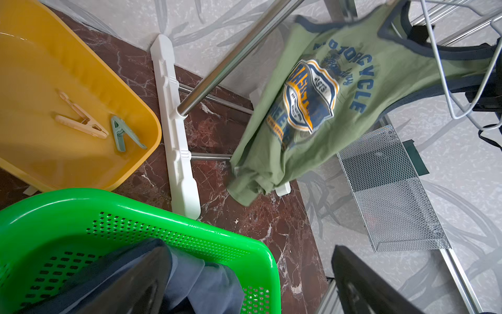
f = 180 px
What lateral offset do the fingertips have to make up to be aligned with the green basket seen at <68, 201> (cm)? 16.9 cm left
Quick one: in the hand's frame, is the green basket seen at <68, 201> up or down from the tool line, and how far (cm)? 2.1 cm down
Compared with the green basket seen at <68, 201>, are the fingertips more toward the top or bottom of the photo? bottom
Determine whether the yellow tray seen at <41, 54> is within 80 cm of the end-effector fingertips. yes
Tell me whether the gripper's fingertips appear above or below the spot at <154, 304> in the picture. above
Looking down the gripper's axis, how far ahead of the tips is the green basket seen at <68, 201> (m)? 0.066 m
